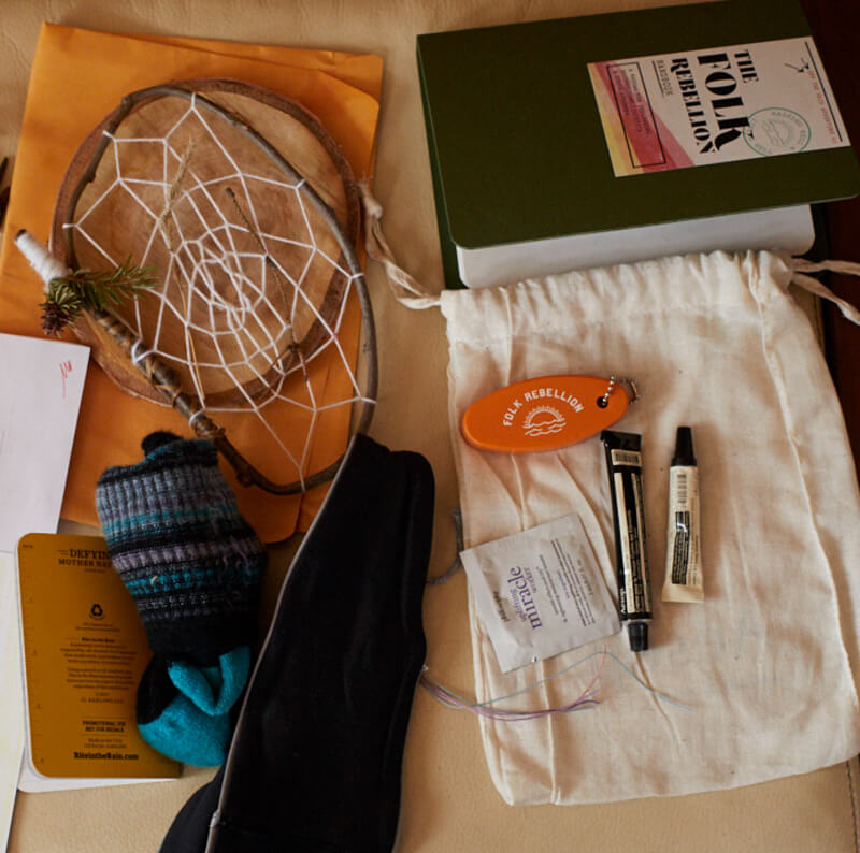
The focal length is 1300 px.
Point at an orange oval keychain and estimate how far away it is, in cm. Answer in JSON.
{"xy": [545, 413], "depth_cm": 69.0}
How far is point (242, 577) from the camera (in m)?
0.66
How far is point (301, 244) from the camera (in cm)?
72.4
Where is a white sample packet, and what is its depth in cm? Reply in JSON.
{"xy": [540, 592], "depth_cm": 68.4}
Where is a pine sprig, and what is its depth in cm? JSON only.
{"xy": [90, 293], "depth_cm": 68.0}
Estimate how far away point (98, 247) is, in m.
0.72
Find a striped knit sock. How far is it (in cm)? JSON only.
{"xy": [183, 590], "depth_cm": 63.8}
